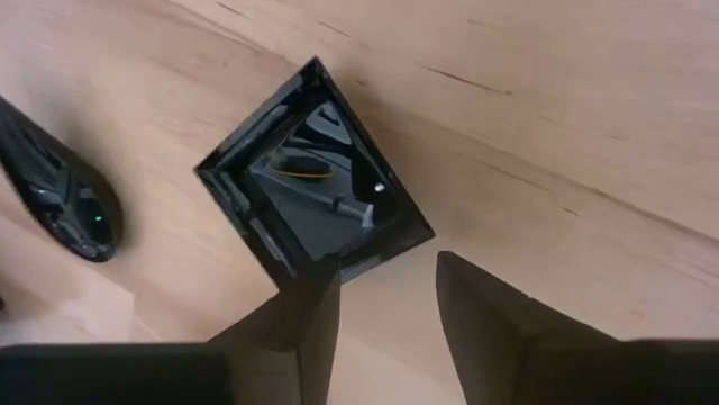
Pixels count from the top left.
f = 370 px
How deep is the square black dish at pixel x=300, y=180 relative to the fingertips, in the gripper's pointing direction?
2.9 cm
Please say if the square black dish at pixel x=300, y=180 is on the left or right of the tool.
Left
